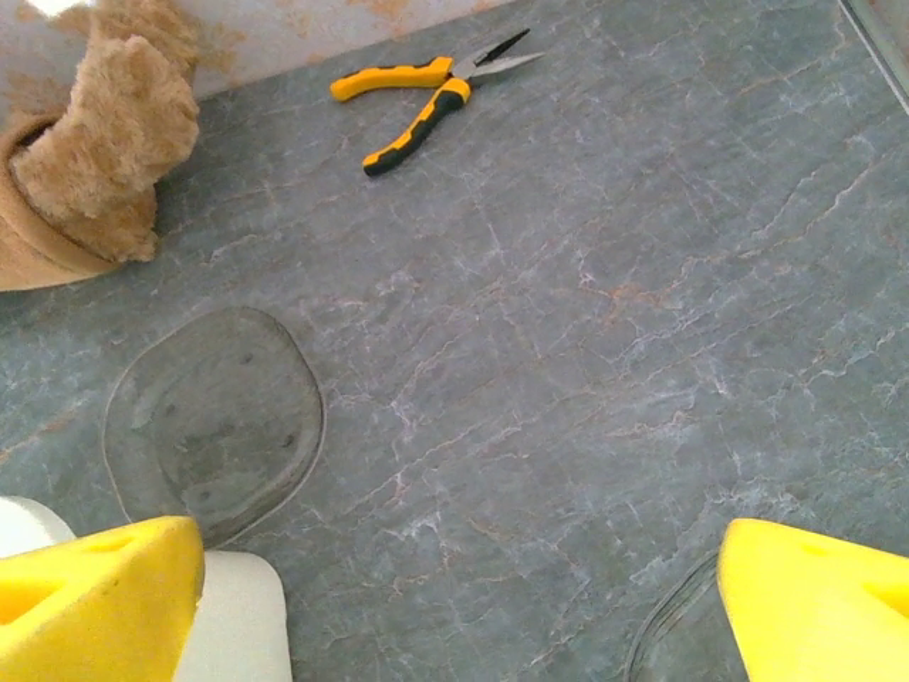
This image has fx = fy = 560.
Assuming grippers parked at each side edge of the image and the closer one picks things up, will the left gripper pick up the thin round rippled plastic plate at (x=216, y=418)?
Yes

Would nudging the brown stuffed toy a little to the right in the camera's view make the gap between the brown stuffed toy and the gripper larger or smaller?
Smaller

